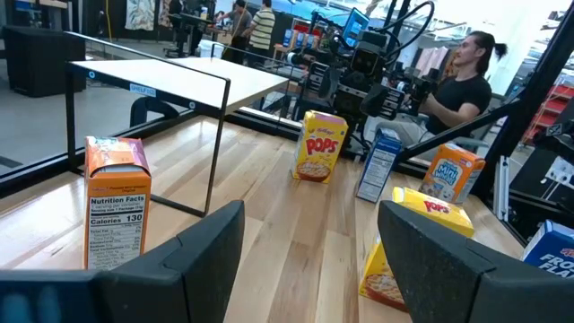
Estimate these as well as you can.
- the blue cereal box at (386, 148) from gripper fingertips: 42.0 centimeters
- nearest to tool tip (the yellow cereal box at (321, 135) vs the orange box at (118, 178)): the orange box
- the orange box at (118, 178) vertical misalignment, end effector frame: down by 2.2 centimeters
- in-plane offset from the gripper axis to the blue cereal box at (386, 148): right by 15.5 centimeters, down by 8.9 centimeters
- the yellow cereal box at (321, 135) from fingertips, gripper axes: right by 4.7 centimeters, down by 7.4 centimeters, forward by 41.2 centimeters
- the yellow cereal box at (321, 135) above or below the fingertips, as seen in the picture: above
